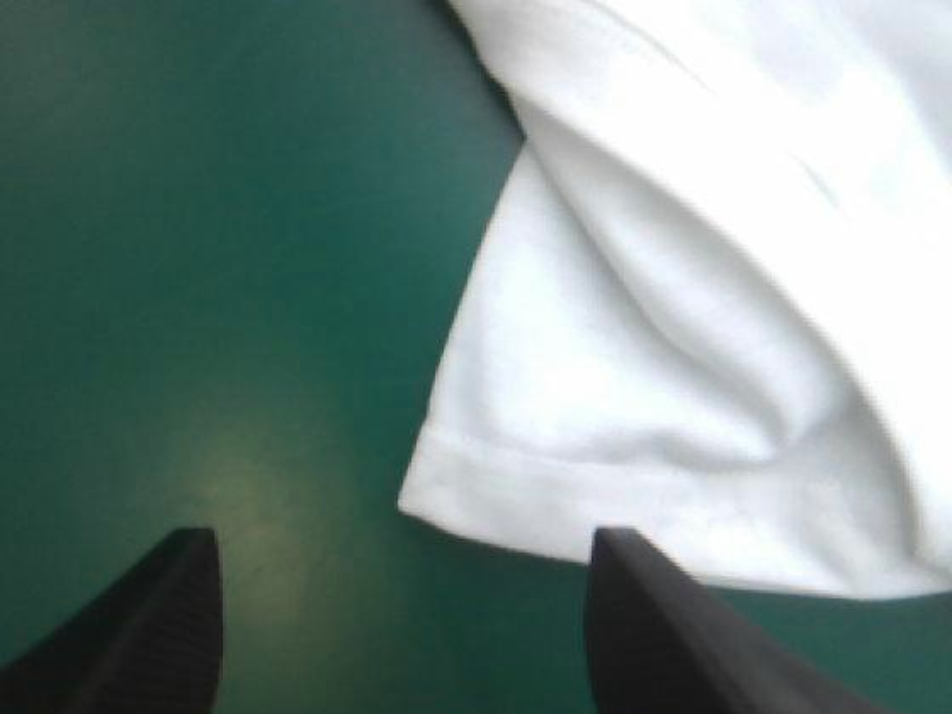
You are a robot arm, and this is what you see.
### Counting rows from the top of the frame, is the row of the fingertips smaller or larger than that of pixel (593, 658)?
smaller

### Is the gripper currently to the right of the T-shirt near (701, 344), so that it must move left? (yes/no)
no

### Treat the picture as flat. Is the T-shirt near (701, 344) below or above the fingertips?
above

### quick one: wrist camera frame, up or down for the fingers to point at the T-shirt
up

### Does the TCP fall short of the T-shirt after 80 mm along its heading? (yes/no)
no

